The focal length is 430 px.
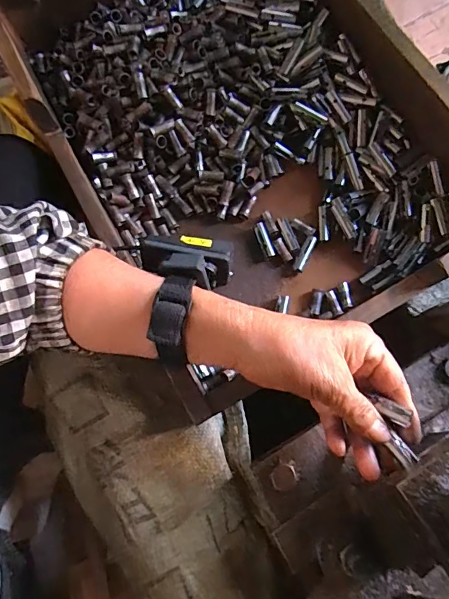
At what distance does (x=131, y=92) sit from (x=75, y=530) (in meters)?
0.632

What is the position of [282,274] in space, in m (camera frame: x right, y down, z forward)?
(0.058, -0.027, 0.421)

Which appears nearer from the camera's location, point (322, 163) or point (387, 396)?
point (387, 396)

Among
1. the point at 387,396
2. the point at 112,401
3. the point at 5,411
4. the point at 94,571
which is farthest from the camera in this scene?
the point at 94,571

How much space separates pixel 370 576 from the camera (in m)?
0.314

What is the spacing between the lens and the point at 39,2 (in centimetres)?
42.1

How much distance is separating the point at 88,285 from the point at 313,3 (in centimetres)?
37.5

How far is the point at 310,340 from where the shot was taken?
283mm

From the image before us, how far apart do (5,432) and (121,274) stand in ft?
1.154

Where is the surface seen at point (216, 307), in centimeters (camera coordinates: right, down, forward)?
(-0.5, 0.4, 29.5)

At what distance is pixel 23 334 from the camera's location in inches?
11.93

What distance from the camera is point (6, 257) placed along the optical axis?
285 millimetres

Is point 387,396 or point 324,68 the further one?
point 324,68

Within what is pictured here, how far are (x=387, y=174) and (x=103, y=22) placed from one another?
1.101ft

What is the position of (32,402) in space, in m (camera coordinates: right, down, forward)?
(-0.232, 0.122, 0.545)

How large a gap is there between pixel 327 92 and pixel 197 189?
0.164 meters

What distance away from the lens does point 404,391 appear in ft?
0.985

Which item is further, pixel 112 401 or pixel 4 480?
pixel 4 480

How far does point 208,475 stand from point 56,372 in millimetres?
168

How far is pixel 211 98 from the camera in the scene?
1.326 feet

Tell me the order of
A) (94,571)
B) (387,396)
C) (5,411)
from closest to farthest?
(387,396)
(5,411)
(94,571)

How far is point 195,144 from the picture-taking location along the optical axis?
412 mm

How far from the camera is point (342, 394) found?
0.284 meters
